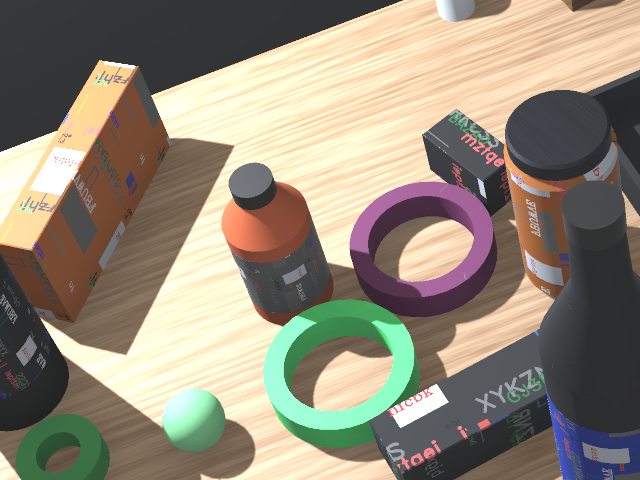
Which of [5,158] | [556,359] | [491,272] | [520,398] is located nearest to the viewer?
[556,359]

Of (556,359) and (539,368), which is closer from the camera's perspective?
(556,359)

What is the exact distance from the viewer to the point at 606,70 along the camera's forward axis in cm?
121.6

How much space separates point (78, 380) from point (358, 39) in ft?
1.200

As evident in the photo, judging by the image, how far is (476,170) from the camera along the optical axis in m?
1.129

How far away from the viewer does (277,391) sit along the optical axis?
3.516ft

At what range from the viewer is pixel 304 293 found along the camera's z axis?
110.9 cm

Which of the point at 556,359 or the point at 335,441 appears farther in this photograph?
the point at 335,441

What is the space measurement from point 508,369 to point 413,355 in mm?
72

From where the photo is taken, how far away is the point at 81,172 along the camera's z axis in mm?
1147

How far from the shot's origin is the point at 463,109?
1.223m

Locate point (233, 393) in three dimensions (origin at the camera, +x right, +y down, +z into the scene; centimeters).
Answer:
(-6.0, 10.7, 110.7)

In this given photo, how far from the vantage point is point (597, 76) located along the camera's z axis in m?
1.214

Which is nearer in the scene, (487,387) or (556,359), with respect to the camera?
(556,359)

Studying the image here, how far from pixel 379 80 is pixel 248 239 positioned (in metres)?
0.251

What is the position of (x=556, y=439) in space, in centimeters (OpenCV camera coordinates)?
(13.6, 11.5, 91.7)

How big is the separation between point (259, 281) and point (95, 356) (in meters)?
0.145

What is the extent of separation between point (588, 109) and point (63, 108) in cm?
77.9

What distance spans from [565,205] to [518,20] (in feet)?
1.732

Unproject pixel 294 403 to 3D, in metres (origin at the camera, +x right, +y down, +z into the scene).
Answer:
(-0.017, 0.109, 1.063)

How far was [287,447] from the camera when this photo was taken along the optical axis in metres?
1.072

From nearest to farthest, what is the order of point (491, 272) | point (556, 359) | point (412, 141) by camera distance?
point (556, 359)
point (491, 272)
point (412, 141)

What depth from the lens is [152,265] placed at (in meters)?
1.193
